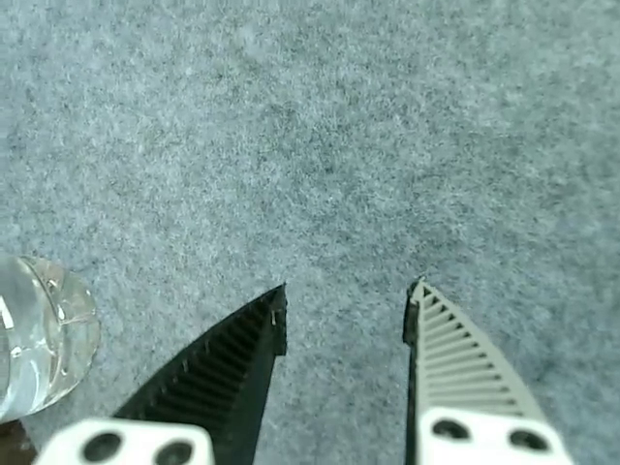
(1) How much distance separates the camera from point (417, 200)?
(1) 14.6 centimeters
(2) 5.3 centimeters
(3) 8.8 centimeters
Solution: (1)
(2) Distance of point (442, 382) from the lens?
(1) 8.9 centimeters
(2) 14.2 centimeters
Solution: (1)
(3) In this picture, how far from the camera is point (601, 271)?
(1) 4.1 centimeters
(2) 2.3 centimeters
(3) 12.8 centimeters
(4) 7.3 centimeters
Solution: (3)
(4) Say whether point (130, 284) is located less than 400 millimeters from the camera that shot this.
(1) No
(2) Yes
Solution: (2)
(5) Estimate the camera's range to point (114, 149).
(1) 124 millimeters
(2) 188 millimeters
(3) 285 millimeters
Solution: (2)
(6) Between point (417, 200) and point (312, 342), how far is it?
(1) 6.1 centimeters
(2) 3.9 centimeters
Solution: (1)
